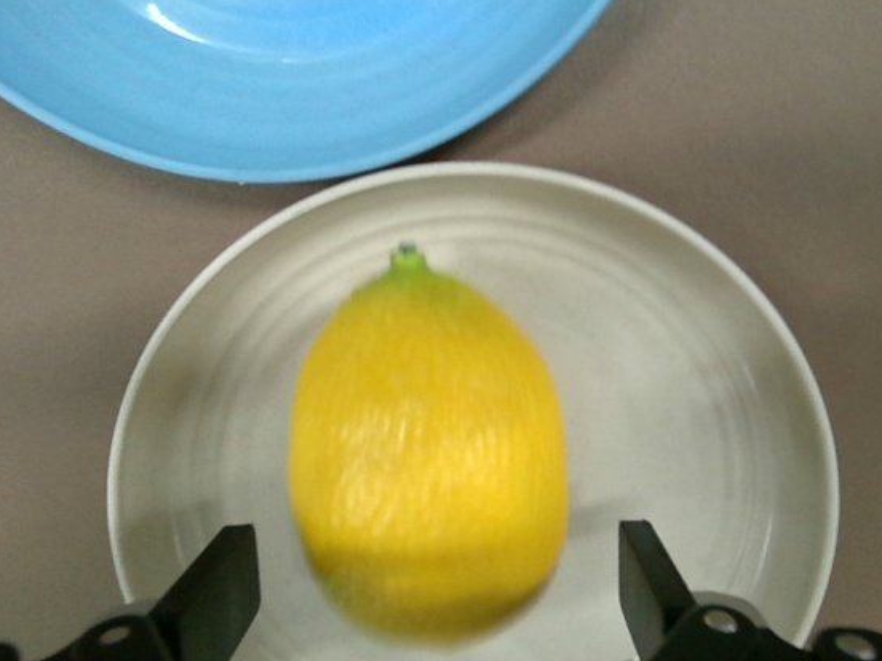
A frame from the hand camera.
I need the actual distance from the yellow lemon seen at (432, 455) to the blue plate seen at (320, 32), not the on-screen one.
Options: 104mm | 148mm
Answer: 104mm
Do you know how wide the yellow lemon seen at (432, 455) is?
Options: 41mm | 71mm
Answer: 71mm
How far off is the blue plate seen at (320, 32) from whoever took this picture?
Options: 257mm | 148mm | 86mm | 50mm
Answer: 148mm
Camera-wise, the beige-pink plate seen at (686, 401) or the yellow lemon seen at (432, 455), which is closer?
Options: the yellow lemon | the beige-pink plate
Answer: the yellow lemon
